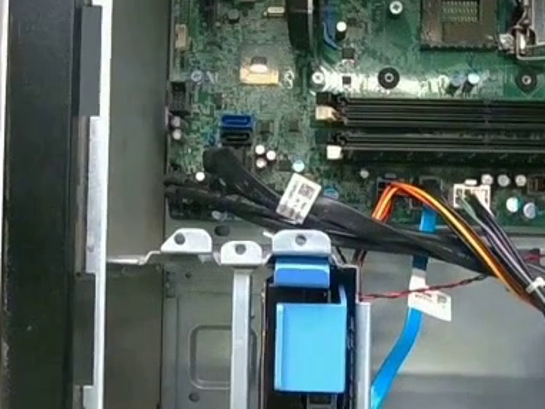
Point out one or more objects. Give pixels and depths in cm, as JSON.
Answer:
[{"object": "disk", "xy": [310, 345], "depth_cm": 16.4}, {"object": "green circuit board", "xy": [414, 56], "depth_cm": 31.3}, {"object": "cage", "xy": [199, 369], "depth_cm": 31.9}]

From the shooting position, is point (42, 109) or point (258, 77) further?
point (258, 77)

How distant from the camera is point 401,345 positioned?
0.812 ft

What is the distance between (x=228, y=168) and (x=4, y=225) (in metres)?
0.119

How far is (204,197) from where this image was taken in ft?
0.870

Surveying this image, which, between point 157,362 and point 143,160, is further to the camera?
point 157,362

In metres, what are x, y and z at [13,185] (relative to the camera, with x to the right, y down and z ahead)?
(-0.070, -0.005, 0.158)

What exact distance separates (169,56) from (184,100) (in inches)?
1.12

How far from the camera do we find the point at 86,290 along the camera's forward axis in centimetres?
15.9

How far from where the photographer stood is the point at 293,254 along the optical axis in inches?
6.59

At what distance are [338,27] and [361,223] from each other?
0.122 m

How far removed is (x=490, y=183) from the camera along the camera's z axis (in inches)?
11.50

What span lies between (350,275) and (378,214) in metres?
0.094

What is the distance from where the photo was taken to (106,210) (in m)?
0.163

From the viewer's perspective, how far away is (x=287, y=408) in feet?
0.549

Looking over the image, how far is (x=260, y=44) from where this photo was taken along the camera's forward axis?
0.319m

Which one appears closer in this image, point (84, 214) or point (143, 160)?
point (84, 214)

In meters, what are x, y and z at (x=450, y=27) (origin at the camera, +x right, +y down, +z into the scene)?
(0.097, -0.096, 0.311)
